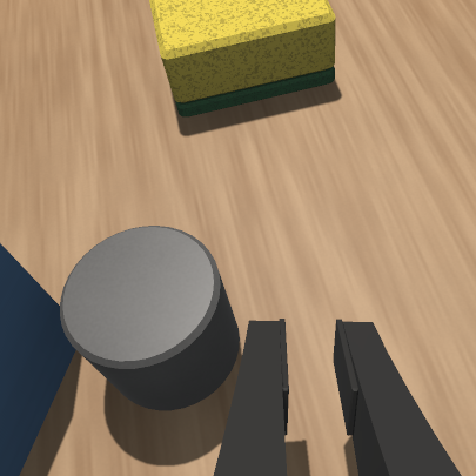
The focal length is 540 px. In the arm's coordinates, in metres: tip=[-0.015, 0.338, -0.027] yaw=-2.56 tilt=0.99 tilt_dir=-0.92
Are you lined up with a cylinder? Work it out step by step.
Cylinder: at (152, 316)
Spot straight below the gripper: (313, 388)
Error right in the image ≈ -0.035 m
Error up in the image ≈ 0.006 m
Image right, in the arm's axes = (cos(yaw), sin(yaw)) = (cos(-2.56), sin(-2.56)) = (-0.836, -0.549)
Image up, in the arm's axes = (-sin(yaw), cos(yaw)) = (0.549, -0.836)
Move = error right × image right + error up × image up = -0.035 × (-0.836, -0.549) + 0.006 × (0.549, -0.836) = (0.033, 0.014) m
New position = tip + move = (-0.015, 0.338) + (0.033, 0.014) = (0.018, 0.352) m
Length of the move = √(0.033² + 0.014²) = 0.036 m
Lined up (within 0.02 m)? 0.036 ≥ 0.02, so no
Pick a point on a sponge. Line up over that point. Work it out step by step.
Sponge: at (239, 29)
Spot straight below the gripper: (313, 388)
Error right in the image ≈ -0.020 m
Error up in the image ≈ 0.115 m
Image right, in the arm's axes = (cos(yaw), sin(yaw)) = (cos(-2.56), sin(-2.56)) = (-0.836, -0.549)
Image up, in the arm's axes = (-sin(yaw), cos(yaw)) = (0.549, -0.836)
Move = error right × image right + error up × image up = -0.020 × (-0.836, -0.549) + 0.115 × (0.549, -0.836) = (0.080, -0.085) m
New position = tip + move = (-0.015, 0.338) + (0.080, -0.085) = (0.065, 0.253) m
Length of the move = √(0.080² + (-0.085)²) = 0.117 m
Already lined up (within 0.02 m)? 0.117 ≥ 0.02, so no
